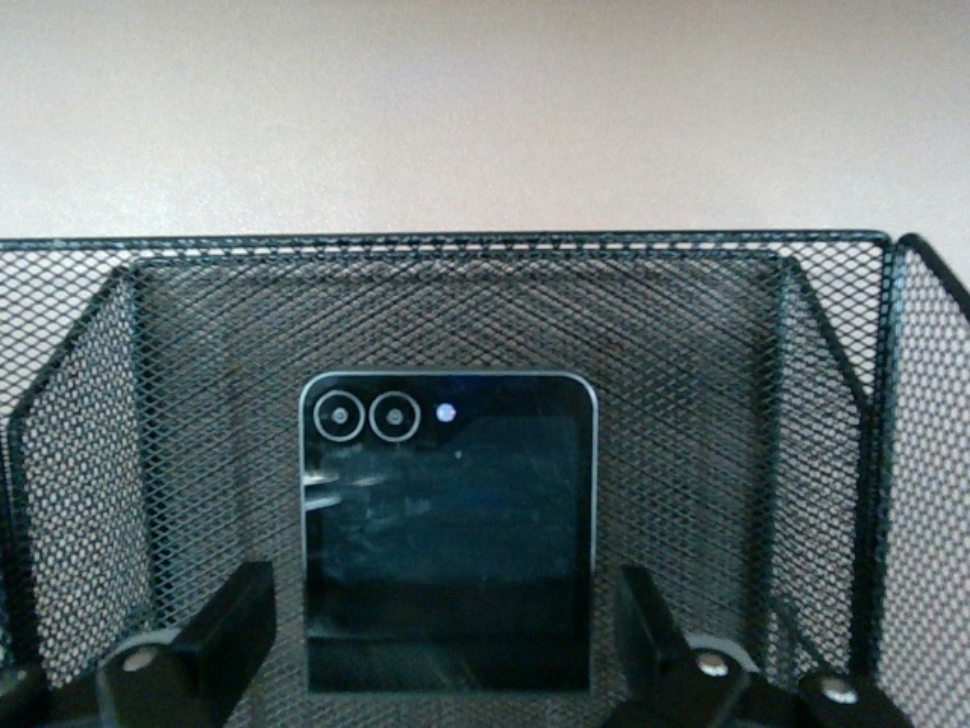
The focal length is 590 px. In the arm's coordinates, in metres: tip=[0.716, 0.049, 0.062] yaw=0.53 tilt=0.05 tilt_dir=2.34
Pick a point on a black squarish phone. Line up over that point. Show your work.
Black squarish phone: pixel (447, 530)
Going straight down, the gripper lands at: (450, 579)
Error right in the picture: about 0.001 m
Error up in the picture: about 0.020 m
Picture right, in the arm's axes = (cos(yaw), sin(yaw)) = (cos(0.53), sin(0.53)) = (0.863, 0.506)
Picture up, in the arm's axes = (-sin(yaw), cos(yaw)) = (-0.506, 0.863)
Move = error right * picture right + error up * picture up = 0.001 * (0.863, 0.506) + 0.020 * (-0.506, 0.863) = (-0.009, 0.018) m
New position = tip + move = (0.716, 0.049) + (-0.009, 0.018) = (0.707, 0.067) m
Length of the move = sqrt((-0.009)^2 + 0.018^2) = 0.02012 m
Lined up before the move (within 0.02 m)? 0.02012 >= 0.02, so no
